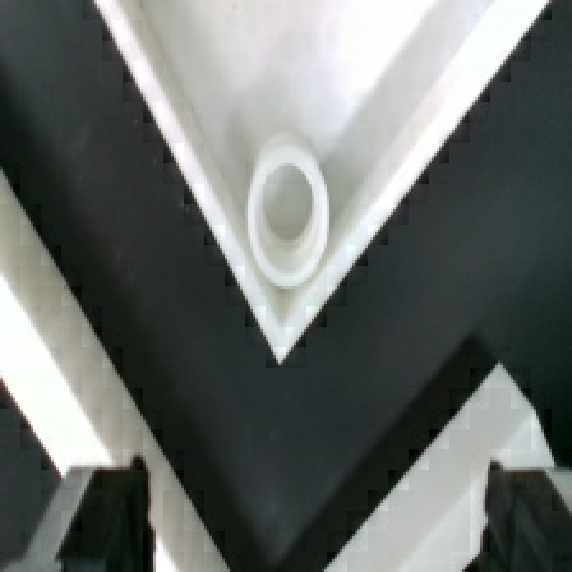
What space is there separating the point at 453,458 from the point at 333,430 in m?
0.057

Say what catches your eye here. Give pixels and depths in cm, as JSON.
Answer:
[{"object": "round socket", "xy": [287, 210], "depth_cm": 18.6}]

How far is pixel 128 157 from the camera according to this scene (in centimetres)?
18.0

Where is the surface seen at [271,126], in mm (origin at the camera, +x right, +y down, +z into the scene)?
(-8, -39, 179)

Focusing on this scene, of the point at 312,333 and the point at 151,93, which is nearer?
the point at 151,93

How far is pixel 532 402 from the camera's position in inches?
8.17

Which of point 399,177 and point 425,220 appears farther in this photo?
point 425,220

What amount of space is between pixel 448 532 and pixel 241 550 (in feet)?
0.342

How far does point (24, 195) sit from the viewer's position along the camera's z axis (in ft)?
0.594

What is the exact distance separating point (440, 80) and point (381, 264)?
0.171 feet

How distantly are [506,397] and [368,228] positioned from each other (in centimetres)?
8.8

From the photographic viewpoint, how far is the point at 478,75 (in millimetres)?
150

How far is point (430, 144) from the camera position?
155 mm

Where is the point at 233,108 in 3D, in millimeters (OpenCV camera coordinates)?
(-25, -43, 177)

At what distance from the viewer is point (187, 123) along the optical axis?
0.162 m

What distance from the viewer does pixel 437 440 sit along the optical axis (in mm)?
203

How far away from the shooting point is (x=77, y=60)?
17.2cm

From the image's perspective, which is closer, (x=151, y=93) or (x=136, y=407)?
(x=151, y=93)
